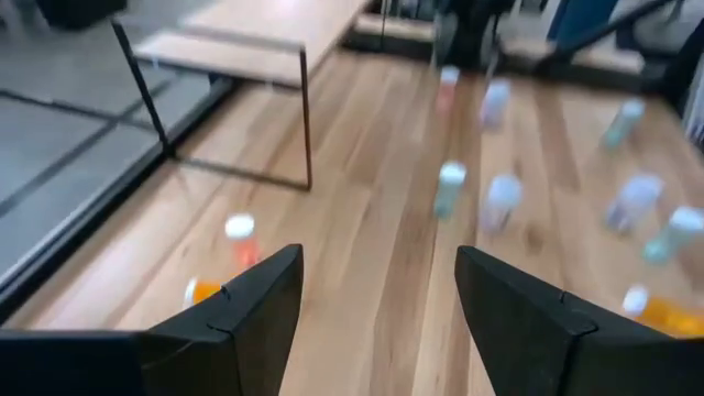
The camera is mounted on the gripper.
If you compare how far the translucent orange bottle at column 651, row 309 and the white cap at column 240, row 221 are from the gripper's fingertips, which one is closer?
white cap
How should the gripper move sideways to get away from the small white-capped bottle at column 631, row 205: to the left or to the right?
left
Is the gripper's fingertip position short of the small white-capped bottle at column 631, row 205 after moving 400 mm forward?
no
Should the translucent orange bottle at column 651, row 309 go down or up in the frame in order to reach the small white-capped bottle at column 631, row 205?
up
